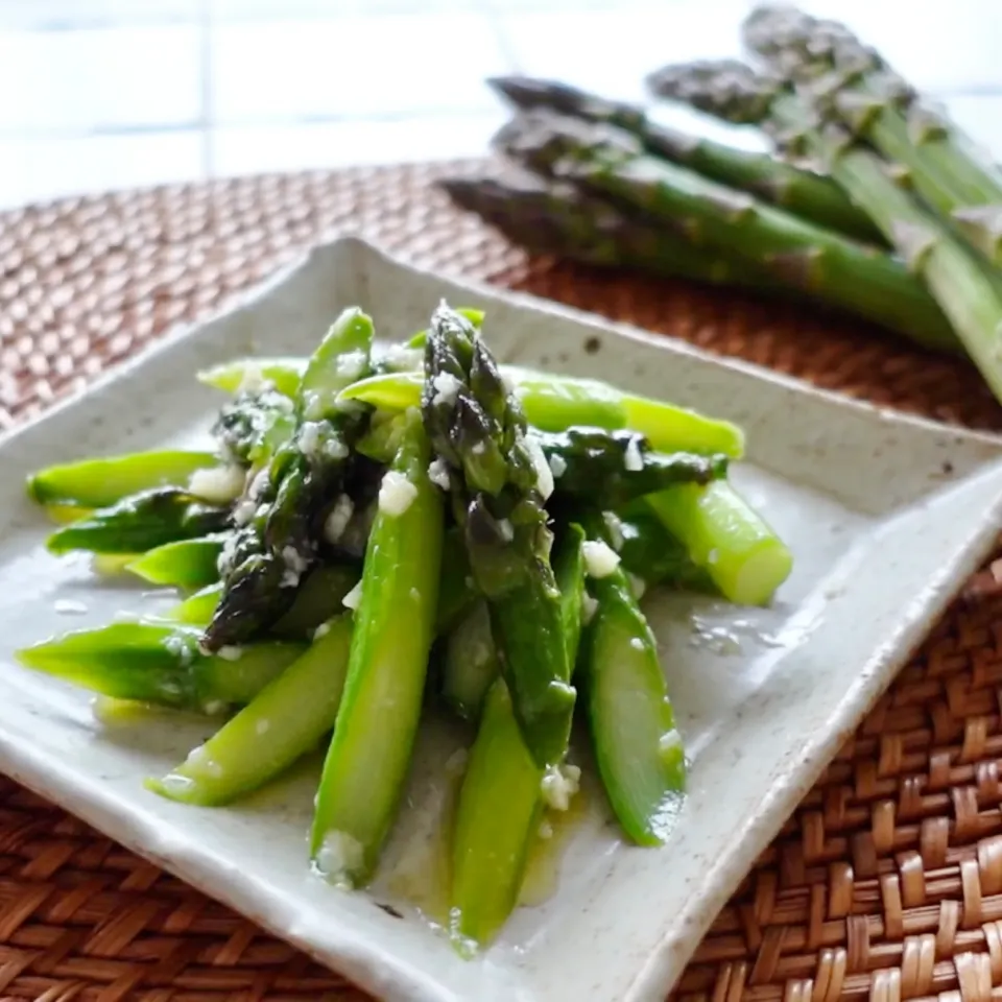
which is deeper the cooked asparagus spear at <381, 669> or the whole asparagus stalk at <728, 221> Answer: The whole asparagus stalk
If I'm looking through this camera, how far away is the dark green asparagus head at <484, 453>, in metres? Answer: About 0.276 metres
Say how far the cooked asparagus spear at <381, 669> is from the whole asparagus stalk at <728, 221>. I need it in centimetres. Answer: About 17.4 centimetres
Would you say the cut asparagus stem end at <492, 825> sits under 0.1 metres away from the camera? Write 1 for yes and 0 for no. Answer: 0
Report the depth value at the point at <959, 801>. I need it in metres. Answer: About 0.283 metres
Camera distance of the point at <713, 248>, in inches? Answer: About 16.5 inches
